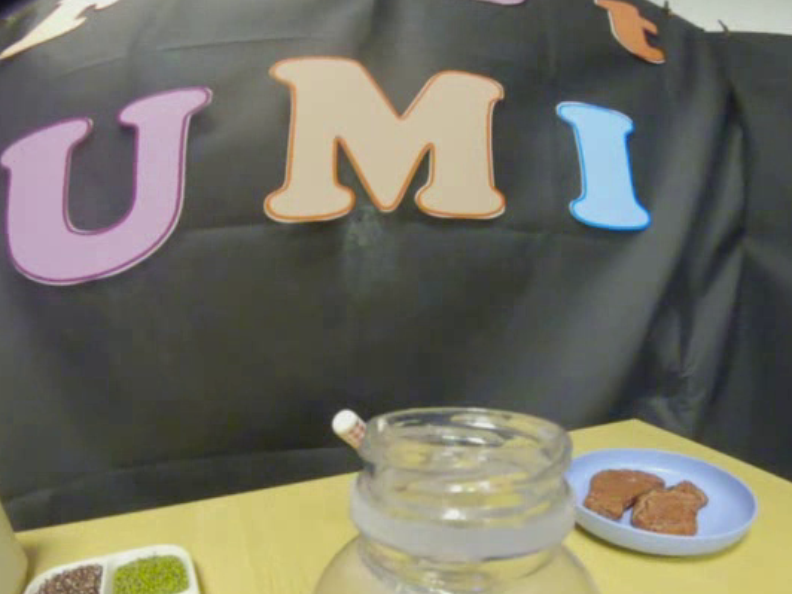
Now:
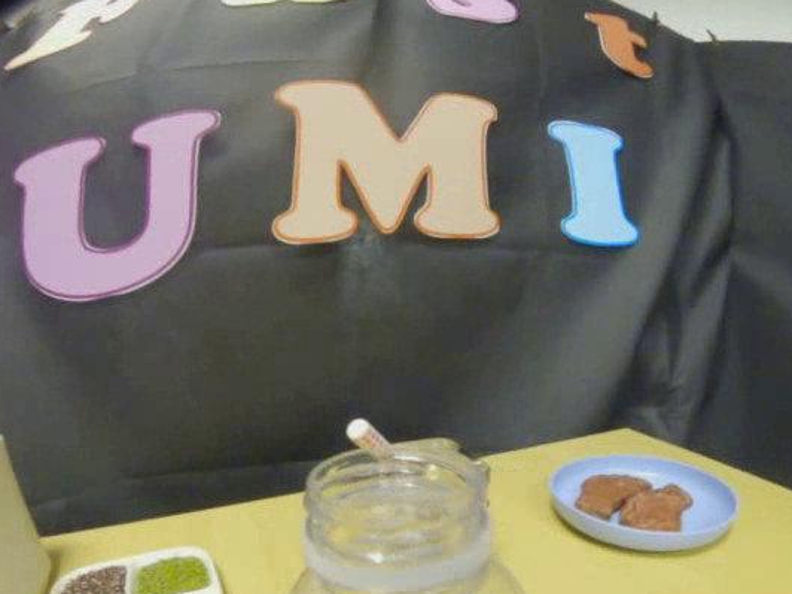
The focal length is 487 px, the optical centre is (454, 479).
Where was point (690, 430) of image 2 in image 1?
[699, 424]
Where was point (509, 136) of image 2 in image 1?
[516, 115]
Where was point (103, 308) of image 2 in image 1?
[88, 293]
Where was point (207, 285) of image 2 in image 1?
[196, 266]
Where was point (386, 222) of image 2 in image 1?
[385, 200]
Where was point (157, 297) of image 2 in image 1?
[143, 279]
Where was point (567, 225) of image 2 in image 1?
[576, 207]
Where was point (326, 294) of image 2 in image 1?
[321, 275]
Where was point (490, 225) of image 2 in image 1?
[495, 205]
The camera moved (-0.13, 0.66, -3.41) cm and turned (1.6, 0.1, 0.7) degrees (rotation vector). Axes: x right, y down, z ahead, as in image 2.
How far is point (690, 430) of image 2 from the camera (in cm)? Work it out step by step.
Match in image 1: (699, 424)
Lens distortion: too large to triangulate
Estimated depth ~ 90.4 cm
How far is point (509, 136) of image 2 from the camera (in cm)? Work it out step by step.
Match in image 1: (516, 115)
Lens distortion: too large to triangulate
Estimated depth ~ 55.2 cm
